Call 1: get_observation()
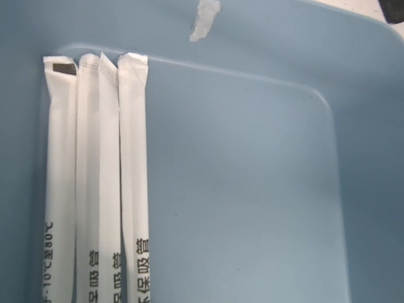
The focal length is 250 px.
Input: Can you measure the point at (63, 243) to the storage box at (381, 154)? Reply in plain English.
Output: Around 6.5 inches, point to point.
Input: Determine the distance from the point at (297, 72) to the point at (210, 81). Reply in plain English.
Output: Looks like 2.1 inches.
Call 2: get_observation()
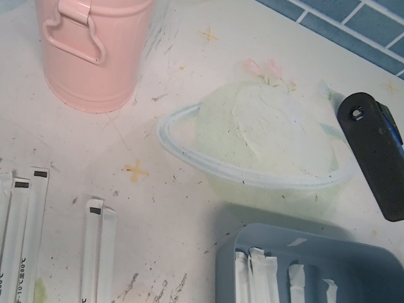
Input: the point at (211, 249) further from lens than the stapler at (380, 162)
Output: No
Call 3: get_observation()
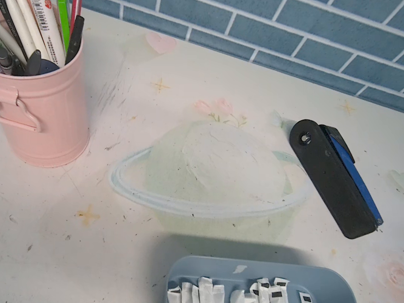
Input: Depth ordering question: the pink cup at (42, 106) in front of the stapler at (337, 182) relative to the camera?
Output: Yes
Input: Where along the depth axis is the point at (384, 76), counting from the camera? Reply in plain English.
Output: Maybe 21.9 inches.
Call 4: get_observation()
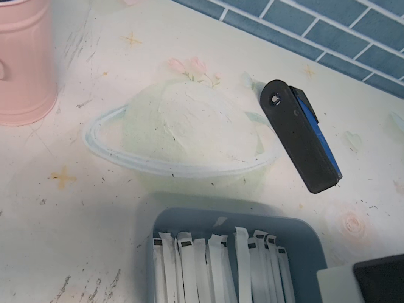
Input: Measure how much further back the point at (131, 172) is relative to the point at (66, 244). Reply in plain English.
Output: The gap is 2.5 inches.
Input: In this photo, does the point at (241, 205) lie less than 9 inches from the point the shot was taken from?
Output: No
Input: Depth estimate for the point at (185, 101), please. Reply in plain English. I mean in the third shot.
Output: The depth is 15.5 inches.
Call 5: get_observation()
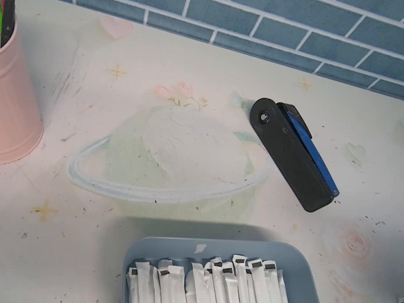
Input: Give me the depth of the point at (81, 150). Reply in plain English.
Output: Its depth is about 11.1 inches.
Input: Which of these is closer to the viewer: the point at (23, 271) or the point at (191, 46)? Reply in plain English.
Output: The point at (23, 271) is closest.
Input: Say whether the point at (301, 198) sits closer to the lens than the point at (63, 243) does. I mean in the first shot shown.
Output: No
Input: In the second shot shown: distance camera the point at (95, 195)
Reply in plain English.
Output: Somewhere near 8.3 inches.
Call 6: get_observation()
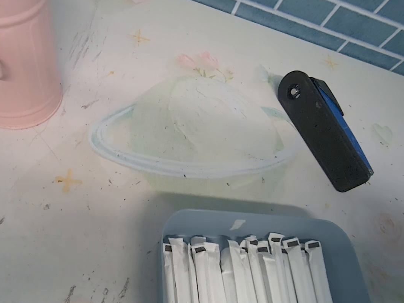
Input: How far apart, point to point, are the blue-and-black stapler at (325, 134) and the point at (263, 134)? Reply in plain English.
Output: About 2.9 inches, straight-line.
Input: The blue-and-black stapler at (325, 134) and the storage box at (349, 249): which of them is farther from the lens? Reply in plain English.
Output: I'd go with the blue-and-black stapler.
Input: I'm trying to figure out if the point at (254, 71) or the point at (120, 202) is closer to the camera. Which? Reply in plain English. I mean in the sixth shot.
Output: Going with the point at (120, 202).
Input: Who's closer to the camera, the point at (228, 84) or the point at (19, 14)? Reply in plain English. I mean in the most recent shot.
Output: The point at (19, 14), it seems.
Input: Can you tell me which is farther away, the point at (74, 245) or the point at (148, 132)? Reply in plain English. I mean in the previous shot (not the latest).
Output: The point at (148, 132), I'd say.
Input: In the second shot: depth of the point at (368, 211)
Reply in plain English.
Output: Depth: 14.0 inches.
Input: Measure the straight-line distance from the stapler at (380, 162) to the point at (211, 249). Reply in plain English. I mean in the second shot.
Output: Just about 10.1 inches.
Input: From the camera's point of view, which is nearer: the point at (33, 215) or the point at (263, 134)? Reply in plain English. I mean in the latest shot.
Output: The point at (33, 215) is closest.
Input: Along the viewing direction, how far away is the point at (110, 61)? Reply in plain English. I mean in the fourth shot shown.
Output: That's 12.9 inches.
